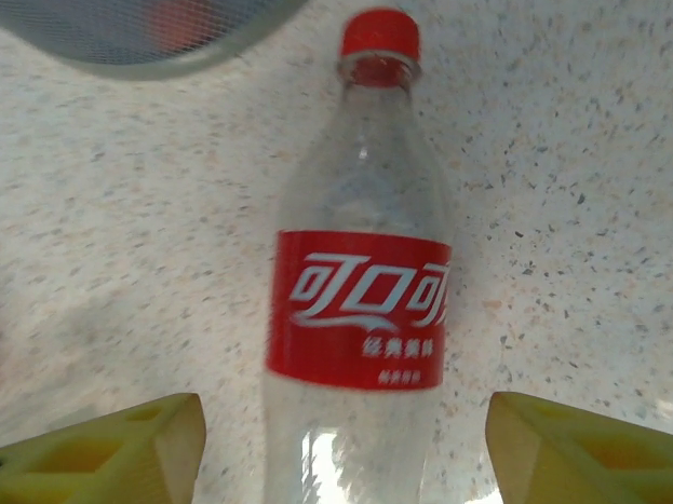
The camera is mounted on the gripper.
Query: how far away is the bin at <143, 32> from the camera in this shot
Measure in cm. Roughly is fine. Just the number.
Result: 18
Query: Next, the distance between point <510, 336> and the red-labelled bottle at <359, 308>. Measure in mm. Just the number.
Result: 83
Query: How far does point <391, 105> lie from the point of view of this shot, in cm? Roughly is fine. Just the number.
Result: 15
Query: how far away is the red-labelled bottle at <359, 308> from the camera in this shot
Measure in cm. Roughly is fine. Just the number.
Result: 12
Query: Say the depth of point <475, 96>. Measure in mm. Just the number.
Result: 181
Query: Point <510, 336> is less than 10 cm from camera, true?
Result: No.
